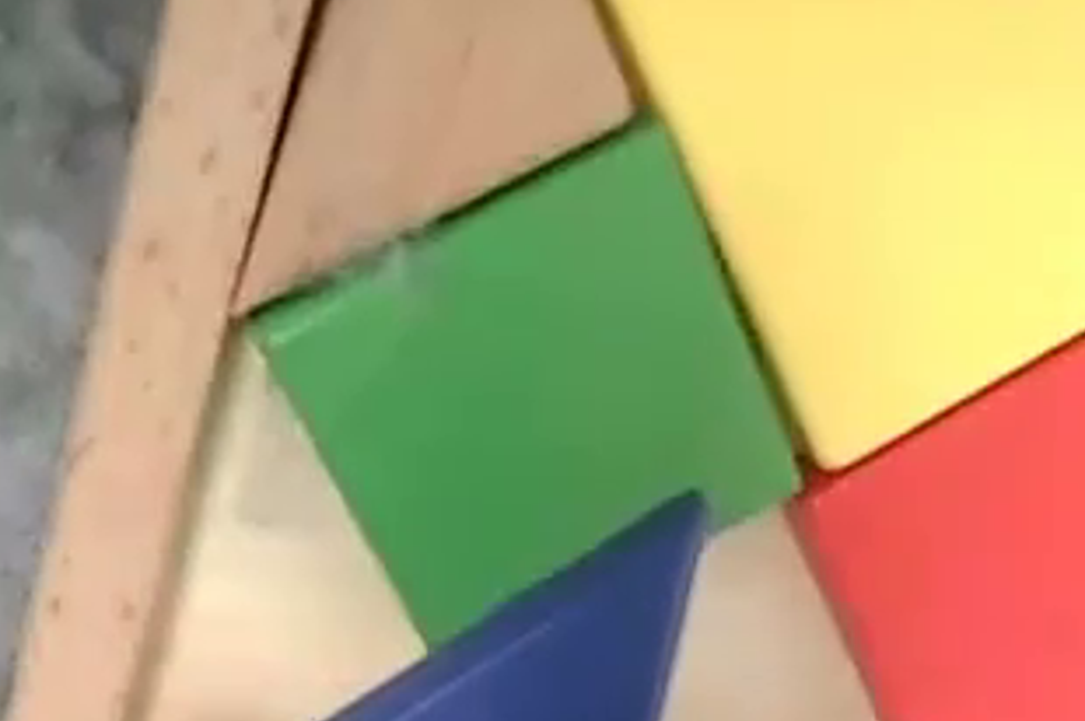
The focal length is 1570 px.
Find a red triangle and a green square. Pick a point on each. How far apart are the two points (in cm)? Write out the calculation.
Red triangle: at (1044, 568), depth ~ 14.7 cm
Green square: at (523, 376), depth ~ 13.0 cm
Gap in the image plane ~ 5.2 cm
Depth gap = 14.7 - 13.0 = 1.7 cm
Straight-line distance = sqrt(gap in the image plane**2 + depth gap**2) = sqrt(5.2**2 + 1.7**2) = 5.5 cm
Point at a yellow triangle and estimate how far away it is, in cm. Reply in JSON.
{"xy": [974, 99], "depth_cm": 12.7}
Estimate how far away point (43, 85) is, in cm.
12.4
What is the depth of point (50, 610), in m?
0.133
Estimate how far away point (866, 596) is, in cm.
14.5
